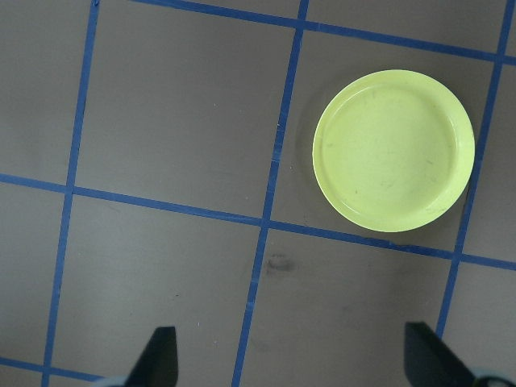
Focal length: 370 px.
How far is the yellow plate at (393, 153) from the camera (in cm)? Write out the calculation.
Physical span ≈ 18.3 cm
Opposite edges: (313, 150), (474, 150)
Span in pixels = 474 − 313 = 161 px
Distance = focal length × physical span / span in pixels = 370 × 18.3 / 161 = 42.1 cm
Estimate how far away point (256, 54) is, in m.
0.433
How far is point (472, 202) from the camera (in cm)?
44.3
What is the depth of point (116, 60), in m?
0.437
